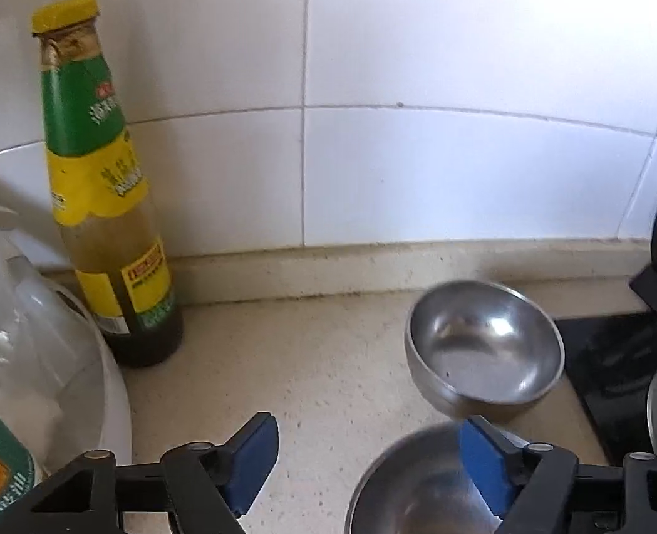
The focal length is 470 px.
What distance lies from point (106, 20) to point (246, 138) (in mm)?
137

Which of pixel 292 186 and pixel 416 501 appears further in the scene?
pixel 292 186

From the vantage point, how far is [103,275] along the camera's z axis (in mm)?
284

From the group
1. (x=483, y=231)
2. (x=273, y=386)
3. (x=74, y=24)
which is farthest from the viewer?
(x=483, y=231)

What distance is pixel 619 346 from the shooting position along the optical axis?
14.43 inches

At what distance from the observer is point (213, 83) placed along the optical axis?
302 millimetres

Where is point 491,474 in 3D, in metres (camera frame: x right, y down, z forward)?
(0.040, 0.051, 0.104)

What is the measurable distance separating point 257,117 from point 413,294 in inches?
8.19

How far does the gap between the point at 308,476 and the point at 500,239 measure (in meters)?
0.274

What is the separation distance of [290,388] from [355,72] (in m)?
0.232

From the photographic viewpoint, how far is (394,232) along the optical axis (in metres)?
0.403

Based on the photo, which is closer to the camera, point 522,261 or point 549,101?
point 549,101

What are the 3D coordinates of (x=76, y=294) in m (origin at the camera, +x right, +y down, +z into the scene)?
(-0.210, 0.018, 0.351)

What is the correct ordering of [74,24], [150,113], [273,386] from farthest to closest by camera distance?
1. [273,386]
2. [150,113]
3. [74,24]

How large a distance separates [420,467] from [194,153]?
26.2 cm

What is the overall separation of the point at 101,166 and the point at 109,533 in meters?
0.232

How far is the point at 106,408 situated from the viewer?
0.251m

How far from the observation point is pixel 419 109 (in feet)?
1.092

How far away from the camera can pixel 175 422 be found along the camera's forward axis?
1.025 ft

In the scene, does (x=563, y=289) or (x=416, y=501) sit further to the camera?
(x=563, y=289)

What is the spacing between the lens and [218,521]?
0.229 ft

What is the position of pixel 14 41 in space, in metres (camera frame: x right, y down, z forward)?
(-0.224, -0.164, 0.249)

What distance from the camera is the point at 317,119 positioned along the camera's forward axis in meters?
0.331
